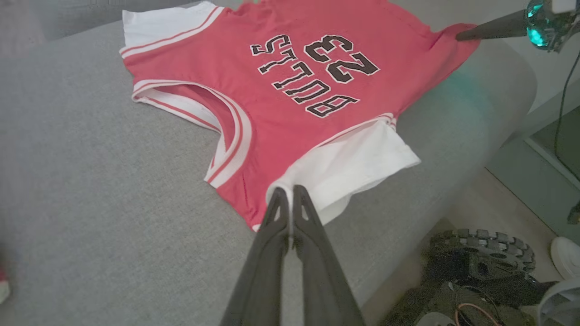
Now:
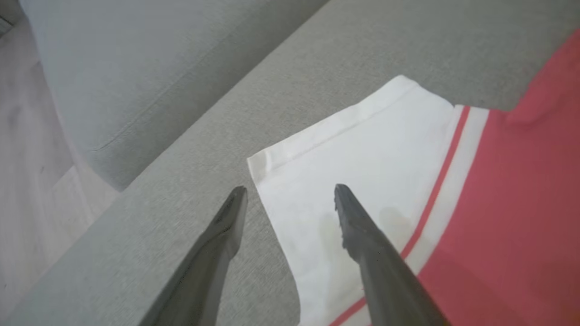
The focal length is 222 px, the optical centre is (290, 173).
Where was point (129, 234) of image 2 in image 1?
[93, 36]
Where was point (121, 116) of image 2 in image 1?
out of view
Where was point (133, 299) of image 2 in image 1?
[89, 57]
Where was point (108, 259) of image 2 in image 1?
[72, 44]
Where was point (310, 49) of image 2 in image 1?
out of view
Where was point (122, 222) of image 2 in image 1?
[87, 33]
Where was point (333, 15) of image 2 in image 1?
out of view
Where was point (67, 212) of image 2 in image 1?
out of view
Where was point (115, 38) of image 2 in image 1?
out of view
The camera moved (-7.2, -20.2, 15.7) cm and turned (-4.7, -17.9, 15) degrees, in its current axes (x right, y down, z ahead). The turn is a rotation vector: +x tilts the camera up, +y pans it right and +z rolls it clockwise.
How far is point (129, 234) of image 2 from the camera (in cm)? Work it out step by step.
Match in image 1: (93, 36)
Lens distortion: too large to triangulate
Depth ≈ 18.9 cm
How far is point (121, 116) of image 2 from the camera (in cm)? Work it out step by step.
Match in image 1: out of view, so can't triangulate
Depth ≈ 30.8 cm
